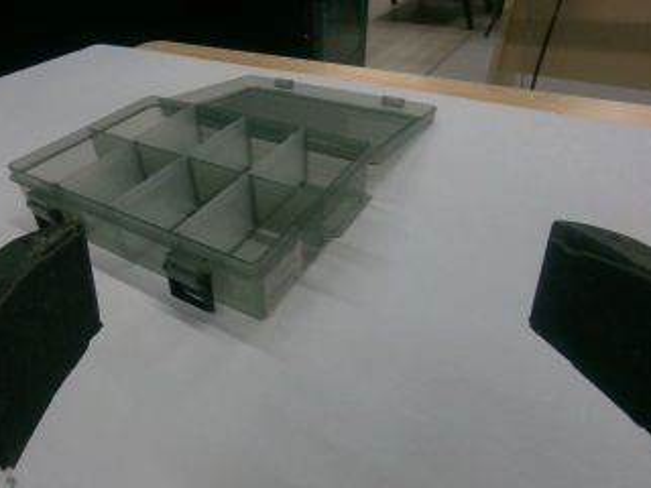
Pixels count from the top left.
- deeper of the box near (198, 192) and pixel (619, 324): the box near (198, 192)
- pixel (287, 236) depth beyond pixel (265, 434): 35 mm
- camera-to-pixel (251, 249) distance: 263 mm
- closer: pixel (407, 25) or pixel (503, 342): pixel (503, 342)
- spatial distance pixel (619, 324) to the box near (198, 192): 251 mm
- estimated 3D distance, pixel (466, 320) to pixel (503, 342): 19 mm
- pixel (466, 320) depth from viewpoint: 225 mm
